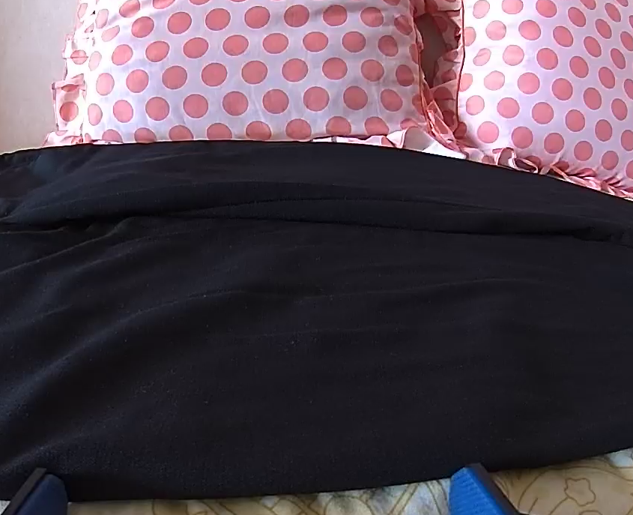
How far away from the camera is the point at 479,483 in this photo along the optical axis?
0.301ft

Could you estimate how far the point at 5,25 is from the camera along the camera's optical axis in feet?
1.760

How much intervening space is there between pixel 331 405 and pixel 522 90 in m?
0.521

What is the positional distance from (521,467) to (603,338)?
9.9 centimetres

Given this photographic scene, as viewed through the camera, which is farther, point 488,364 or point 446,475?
point 488,364

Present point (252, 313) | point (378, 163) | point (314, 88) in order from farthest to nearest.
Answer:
point (314, 88)
point (378, 163)
point (252, 313)

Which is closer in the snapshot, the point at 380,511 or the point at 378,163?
the point at 380,511

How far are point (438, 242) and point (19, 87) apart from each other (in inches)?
26.50

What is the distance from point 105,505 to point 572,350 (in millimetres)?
177

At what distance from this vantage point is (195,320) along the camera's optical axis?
0.166 meters

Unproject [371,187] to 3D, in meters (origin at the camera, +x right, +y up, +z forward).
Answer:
(0.035, 0.045, 0.290)

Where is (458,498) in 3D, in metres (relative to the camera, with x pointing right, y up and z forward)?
(0.036, -0.056, 0.096)

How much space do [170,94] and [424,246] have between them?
36.6cm

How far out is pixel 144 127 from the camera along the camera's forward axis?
0.494 m

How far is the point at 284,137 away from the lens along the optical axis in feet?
1.661

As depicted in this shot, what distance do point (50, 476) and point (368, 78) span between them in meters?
0.505

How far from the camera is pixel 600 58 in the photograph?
0.473 m

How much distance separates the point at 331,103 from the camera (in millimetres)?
499

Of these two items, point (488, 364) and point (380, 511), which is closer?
point (380, 511)

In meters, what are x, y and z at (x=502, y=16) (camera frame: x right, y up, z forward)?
(0.239, 0.315, 0.495)

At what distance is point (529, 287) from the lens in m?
0.211

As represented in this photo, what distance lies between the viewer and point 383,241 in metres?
0.253

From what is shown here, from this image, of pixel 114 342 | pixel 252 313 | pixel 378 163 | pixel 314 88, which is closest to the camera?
pixel 114 342
